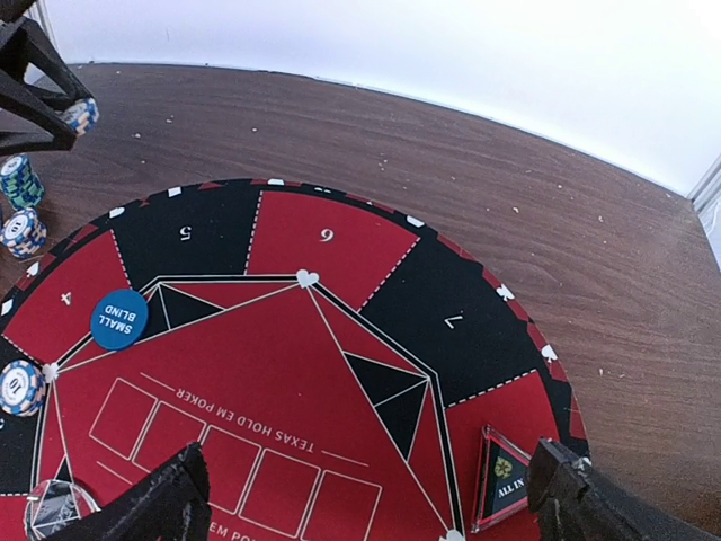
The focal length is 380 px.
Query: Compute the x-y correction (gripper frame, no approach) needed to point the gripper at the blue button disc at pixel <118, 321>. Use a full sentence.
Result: The in-plane displacement from the gripper axis to the blue button disc at pixel <118, 321> amounts to 177 mm to the left and 41 mm down.
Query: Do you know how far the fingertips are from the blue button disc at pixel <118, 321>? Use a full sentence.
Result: The distance from the fingertips to the blue button disc at pixel <118, 321> is 225 mm.
